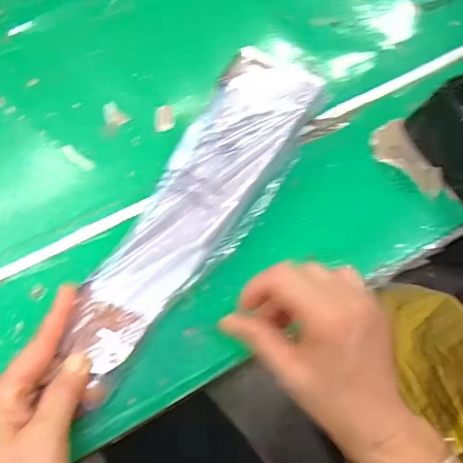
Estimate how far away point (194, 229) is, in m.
0.390
